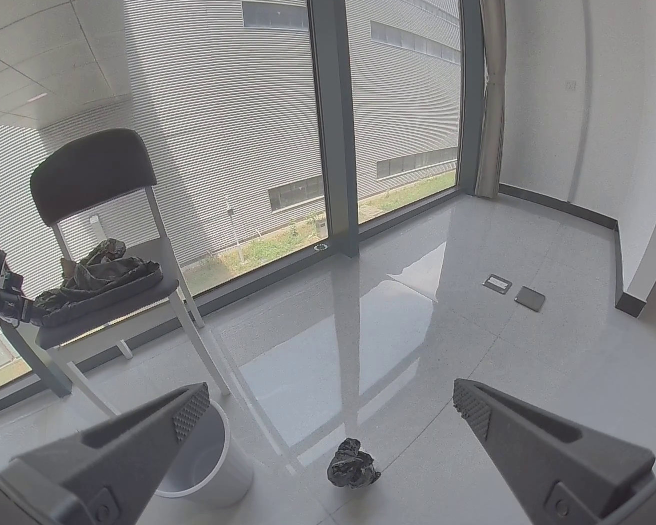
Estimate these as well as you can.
(1) What's the camera's distance to pixel (x=322, y=280) in inches? A rough figure will do.
Solution: 49 inches
(2) What's the camera's distance to pixel (x=384, y=329) in inches? A rough figure will do.
Solution: 37 inches
(3) What's the camera's distance to pixel (x=318, y=270) in inches? A rough figure will do.
Solution: 52 inches
(4) What's the camera's distance to pixel (x=285, y=164) in inches? A rough figure will do.
Solution: 45 inches
(5) What's the camera's distance to pixel (x=406, y=37) in inches? A rough figure will do.
Solution: 48 inches
(6) What's the camera's distance to pixel (x=207, y=463) in inches? A rough figure will do.
Solution: 22 inches
